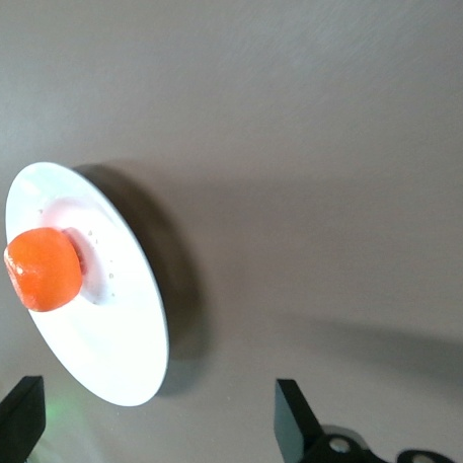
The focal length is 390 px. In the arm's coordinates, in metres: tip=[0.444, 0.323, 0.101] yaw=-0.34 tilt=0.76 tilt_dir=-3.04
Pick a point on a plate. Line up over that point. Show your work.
Plate: at (108, 336)
Spot straight below the gripper: (275, 295)
Offset right in the picture ≈ -0.151 m
Offset up in the picture ≈ -0.096 m
Picture right, in the arm's axes = (cos(yaw), sin(yaw)) = (cos(-0.34), sin(-0.34)) = (0.943, -0.333)
Picture up, in the arm's axes = (-sin(yaw), cos(yaw)) = (0.333, 0.943)
Move = offset right * picture right + offset up * picture up = -0.151 * (0.943, -0.333) + (-0.096) * (0.333, 0.943) = (-0.174, -0.040) m
Goal = tip + move = (0.444, 0.323) + (-0.174, -0.040) = (0.270, 0.283) m
Distance to move = sqrt((-0.174)^2 + (-0.040)^2) = 0.179 m
Lined up to begin with (within 0.02 m)? 0.179 >= 0.02, so no
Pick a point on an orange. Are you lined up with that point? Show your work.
Orange: at (41, 258)
Spot straight below the gripper: (275, 295)
Offset right in the picture ≈ -0.183 m
Offset up in the picture ≈ -0.015 m, ignoring height (the point only appears above the landing spot because of the viewpoint)
Picture right, in the arm's axes = (cos(yaw), sin(yaw)) = (cos(-0.34), sin(-0.34)) = (0.943, -0.333)
Picture up, in the arm's axes = (-sin(yaw), cos(yaw)) = (0.333, 0.943)
Move = offset right * picture right + offset up * picture up = -0.183 * (0.943, -0.333) + (-0.015) * (0.333, 0.943) = (-0.178, 0.047) m
Goal = tip + move = (0.444, 0.323) + (-0.178, 0.047) = (0.266, 0.370) m
Distance to move = sqrt((-0.178)^2 + 0.047^2) = 0.184 m
Lined up (within 0.02 m)? 0.184 >= 0.02, so no
